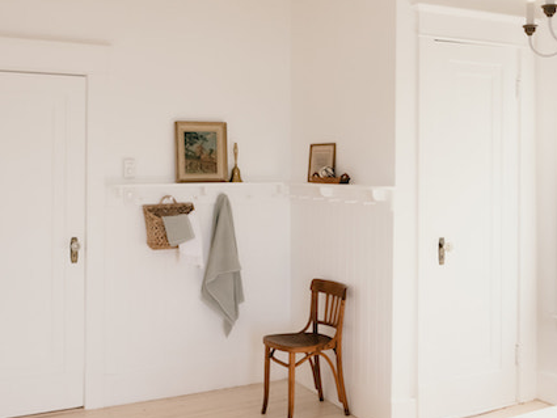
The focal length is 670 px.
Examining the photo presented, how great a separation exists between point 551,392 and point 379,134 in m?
1.93

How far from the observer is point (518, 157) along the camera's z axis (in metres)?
4.03

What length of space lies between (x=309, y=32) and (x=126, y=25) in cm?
118

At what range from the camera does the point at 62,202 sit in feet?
13.4

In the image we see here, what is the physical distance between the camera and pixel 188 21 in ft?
14.5

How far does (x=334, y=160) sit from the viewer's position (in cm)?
416

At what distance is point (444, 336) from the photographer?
3797mm

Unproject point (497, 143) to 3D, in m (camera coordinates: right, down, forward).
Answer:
(1.31, -0.39, 3.96)

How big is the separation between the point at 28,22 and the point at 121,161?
95cm

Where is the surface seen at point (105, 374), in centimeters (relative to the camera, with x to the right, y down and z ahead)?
(-109, 104, 420)

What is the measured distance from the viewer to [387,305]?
3669mm

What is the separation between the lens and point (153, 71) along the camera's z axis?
432 centimetres

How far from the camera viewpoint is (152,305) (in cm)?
434

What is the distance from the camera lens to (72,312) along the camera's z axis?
412 cm

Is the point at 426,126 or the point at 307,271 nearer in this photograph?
the point at 426,126

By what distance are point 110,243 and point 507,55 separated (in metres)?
2.68

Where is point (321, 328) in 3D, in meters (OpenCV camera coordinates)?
(0.28, 0.78, 4.35)

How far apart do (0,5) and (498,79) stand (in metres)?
2.93

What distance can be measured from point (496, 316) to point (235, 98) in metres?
2.21

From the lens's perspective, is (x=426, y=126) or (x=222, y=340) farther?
(x=222, y=340)
